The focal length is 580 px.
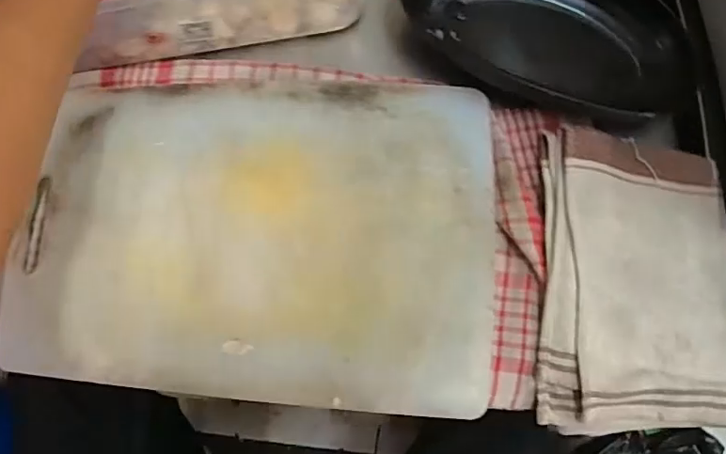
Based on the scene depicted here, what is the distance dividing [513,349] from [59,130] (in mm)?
364

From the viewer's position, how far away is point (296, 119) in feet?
1.309

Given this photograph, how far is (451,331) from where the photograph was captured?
0.367 metres

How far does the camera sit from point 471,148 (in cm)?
39.6

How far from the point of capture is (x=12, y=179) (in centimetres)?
22.2

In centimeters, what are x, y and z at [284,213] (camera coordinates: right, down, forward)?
(-5.2, -0.9, 38.2)

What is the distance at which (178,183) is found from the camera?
386mm

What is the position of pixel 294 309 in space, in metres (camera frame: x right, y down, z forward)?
(-0.044, 0.053, 0.367)

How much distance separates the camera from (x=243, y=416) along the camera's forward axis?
3.233 feet

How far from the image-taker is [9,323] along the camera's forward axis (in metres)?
0.360

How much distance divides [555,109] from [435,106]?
9.4cm

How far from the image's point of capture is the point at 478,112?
1.333ft

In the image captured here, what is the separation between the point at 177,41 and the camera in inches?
15.62

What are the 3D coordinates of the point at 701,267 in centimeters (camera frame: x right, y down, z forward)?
(25.8, 1.8, 38.0)
